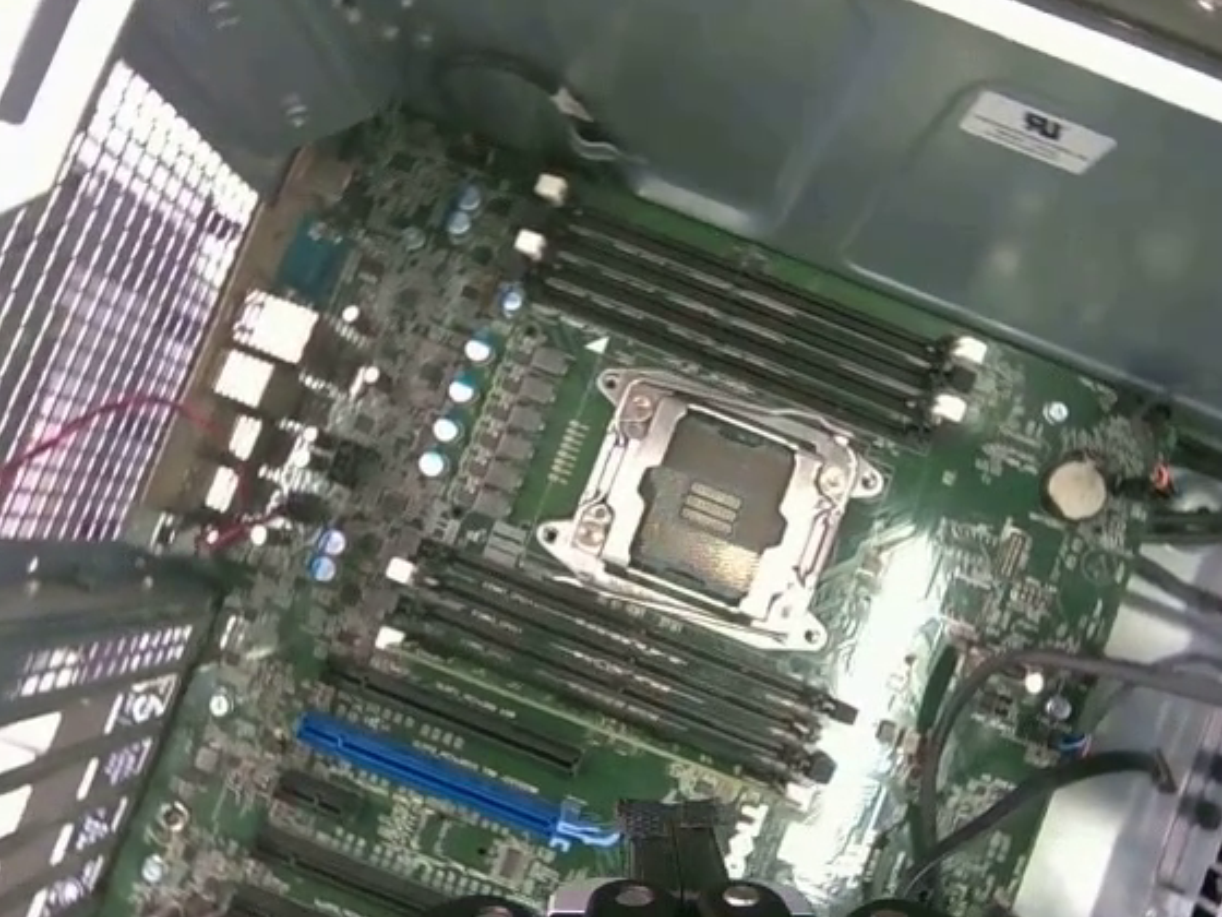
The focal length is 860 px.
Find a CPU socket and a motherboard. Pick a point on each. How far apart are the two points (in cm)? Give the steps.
CPU socket: at (712, 503), depth ≈ 29.3 cm
Motherboard: at (660, 514), depth ≈ 29.2 cm
Gap across the image ≈ 1.8 cm
Depth gap = 29.3 - 29.2 = 0.1 cm
Distance = √(gap across the image² + depth gap²) = √(1.8² + 0.1²) = 1.8 cm
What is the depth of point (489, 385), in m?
0.296
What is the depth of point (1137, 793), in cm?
30.6
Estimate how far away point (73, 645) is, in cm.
21.4
